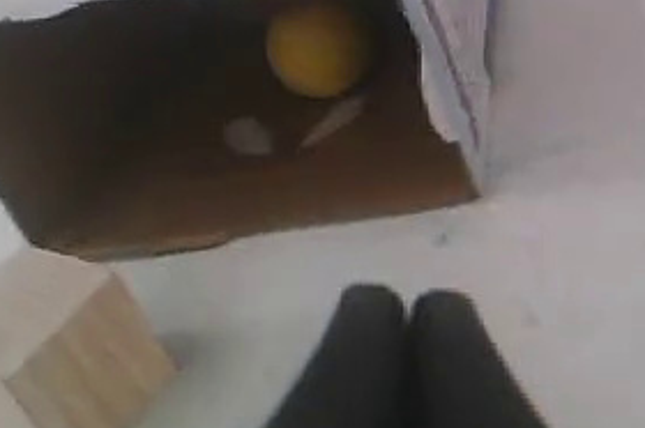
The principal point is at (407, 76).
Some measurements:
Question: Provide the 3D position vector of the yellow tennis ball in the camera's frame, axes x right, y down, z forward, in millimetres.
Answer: [-51, -18, 624]

